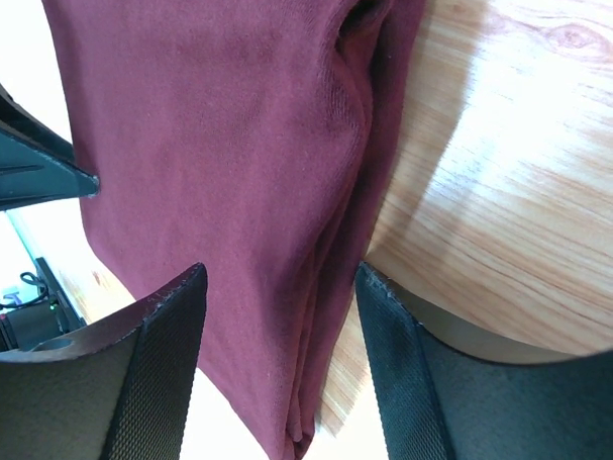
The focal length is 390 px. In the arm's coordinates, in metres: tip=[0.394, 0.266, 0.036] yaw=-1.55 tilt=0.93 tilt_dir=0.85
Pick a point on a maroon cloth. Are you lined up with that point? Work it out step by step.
Maroon cloth: pixel (234, 107)
Where the gripper would land, going straight down: (282, 275)
Offset right in the image ≈ -0.019 m
Offset up in the image ≈ 0.061 m
Image right, in the arm's axes = (cos(yaw), sin(yaw)) = (cos(-1.55), sin(-1.55)) = (0.021, -1.000)
Image up, in the arm's axes = (-sin(yaw), cos(yaw)) = (1.000, 0.021)
Move = offset right * image right + offset up * image up = -0.019 * (0.021, -1.000) + 0.061 * (1.000, 0.021) = (0.061, 0.020) m
New position = tip + move = (0.394, 0.266) + (0.061, 0.020) = (0.455, 0.286) m
Length of the move = sqrt(0.061^2 + 0.020^2) = 0.064 m
Lined up (within 0.02 m)? 0.064 >= 0.02, so no
